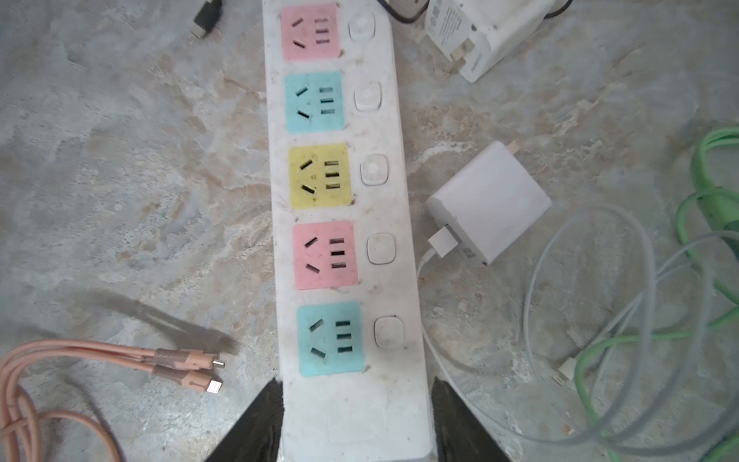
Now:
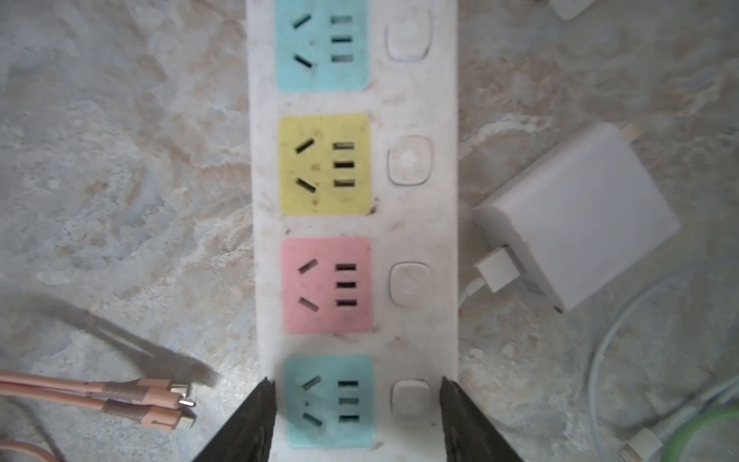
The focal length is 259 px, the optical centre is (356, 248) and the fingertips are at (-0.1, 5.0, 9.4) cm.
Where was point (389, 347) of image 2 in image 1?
[370, 294]
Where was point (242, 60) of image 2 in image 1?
[259, 116]
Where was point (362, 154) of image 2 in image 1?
[343, 167]
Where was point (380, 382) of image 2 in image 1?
[365, 320]
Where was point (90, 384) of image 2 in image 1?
[145, 349]
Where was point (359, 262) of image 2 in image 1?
[346, 237]
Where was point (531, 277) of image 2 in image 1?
[465, 244]
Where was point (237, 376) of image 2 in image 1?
[256, 344]
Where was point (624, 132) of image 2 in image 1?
[510, 146]
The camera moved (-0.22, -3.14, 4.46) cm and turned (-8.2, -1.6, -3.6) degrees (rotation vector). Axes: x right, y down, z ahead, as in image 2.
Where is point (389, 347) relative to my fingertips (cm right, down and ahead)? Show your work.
In image 1: (370, 294)
Lens distortion: small
With the camera's turn undone = (370, 294) rotated by (8.2, 1.6, 3.6) degrees = (375, 258)
Shift in y = 258 - 347 = -89 px
Pixels from centre = 258 - 248 = 10 px
Depth = (focal length * move down - pixels from centre * move ahead) / shift = (259 * (-3.14) - 10 * 4.46) / (-89) = (-813.26 - 44.6) / (-89) = -857.86 / (-89) = 9.6 cm
Right of the camera ≈ 1.2 cm
Down from the camera ≈ 3.4 cm
From the fingertips = (right, down, depth) - fingertips = (1.2, 3.4, 9.6) - (-0.1, 5.0, 9.4) = (1.3, -1.6, 0.2) cm
Between the fingers? maybe
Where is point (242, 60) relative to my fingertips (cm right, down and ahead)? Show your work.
In image 1: (259, 116)
Lens distortion: small
With the camera's turn undone = (259, 116) rotated by (8.2, 1.6, 3.6) degrees = (269, 61)
Shift in x = 269 - 242 = 27 px
Pixels from centre = 269 - 356 = -87 px
Depth = (focal length * move right - pixels from centre * move ahead) / shift = (259 * (-0.22) - (-87) * 4.46) / 27 = (-56.98 - (-388.02)) / 27 = 331.04 / 27 = 12.3 cm
Right of the camera ≈ -5.4 cm
Down from the camera ≈ -8.4 cm
From the fingertips = (right, down, depth) - fingertips = (-5.4, -8.4, 12.3) - (-0.1, 5.0, 9.4) = (-5.3, -13.4, 2.9) cm
Between the fingers? no
